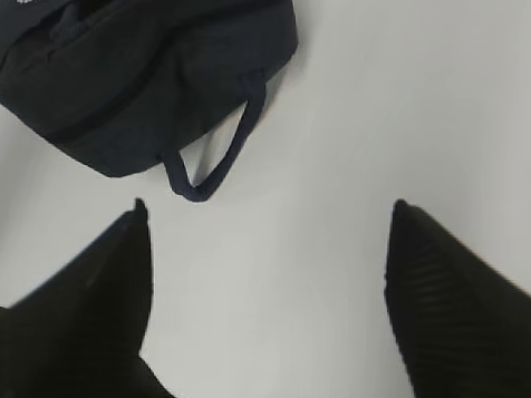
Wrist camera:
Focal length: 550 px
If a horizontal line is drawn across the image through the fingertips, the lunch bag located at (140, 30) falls above it.
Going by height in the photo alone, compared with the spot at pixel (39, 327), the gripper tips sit higher.
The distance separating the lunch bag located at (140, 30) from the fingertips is 27.5 cm.
